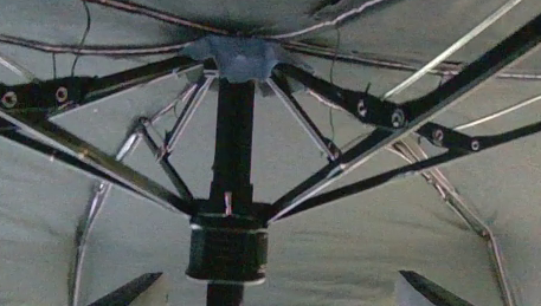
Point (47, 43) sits 203 millimetres from the camera.
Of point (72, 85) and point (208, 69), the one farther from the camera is point (208, 69).
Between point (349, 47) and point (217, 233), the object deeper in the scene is point (349, 47).
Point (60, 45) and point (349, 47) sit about 115 millimetres from each other.
